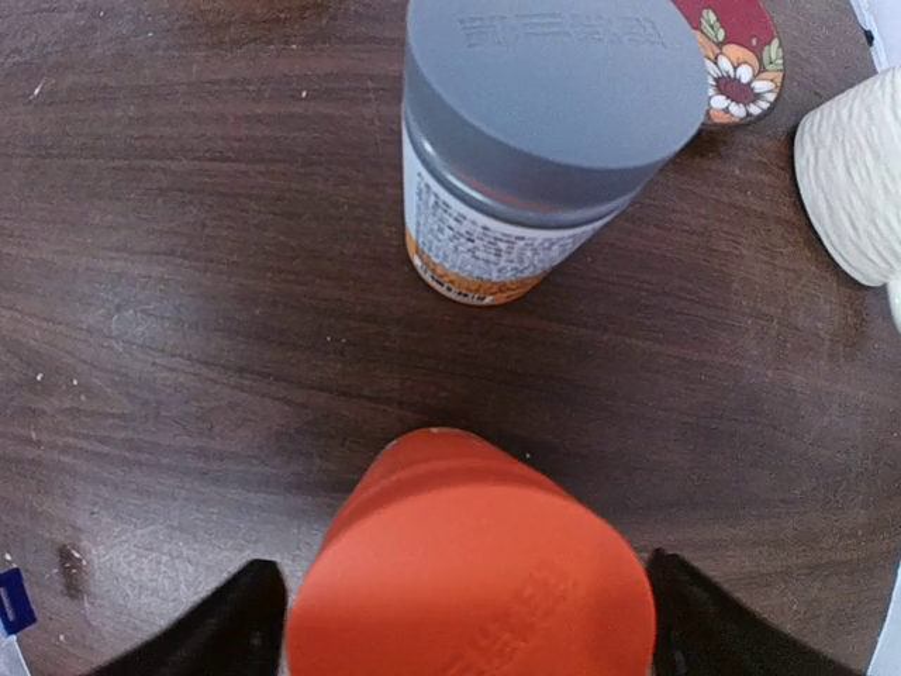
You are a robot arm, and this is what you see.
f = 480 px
* **required TCP move to reach the flowered mug at x=849, y=140 (meters; positive means right and down and forward):** [+0.171, -0.106, +0.109]
* **gripper lateral delta to the orange cap at x=461, y=566 (meters; positive means right):** -0.001
* **lateral correction for the red plate at x=734, y=28:** right
* **the red plate at x=734, y=28 vertical displacement from gripper boresight, wrist camera (meters; positive means down):** -0.160
* **the red plate at x=734, y=28 camera range (meters):** 0.188
